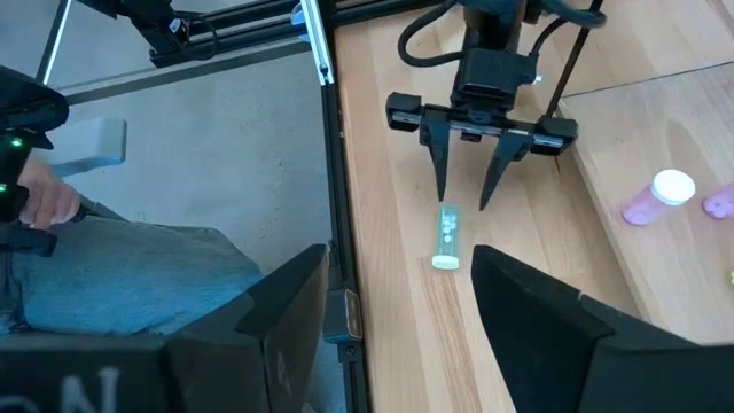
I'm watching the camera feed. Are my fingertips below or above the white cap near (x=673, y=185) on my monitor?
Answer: below
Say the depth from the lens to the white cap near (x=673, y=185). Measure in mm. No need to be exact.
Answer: 283 millimetres
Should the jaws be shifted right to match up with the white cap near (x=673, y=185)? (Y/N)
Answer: Y
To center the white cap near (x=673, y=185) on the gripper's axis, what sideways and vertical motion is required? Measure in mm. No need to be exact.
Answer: right 221 millimetres; down 28 millimetres
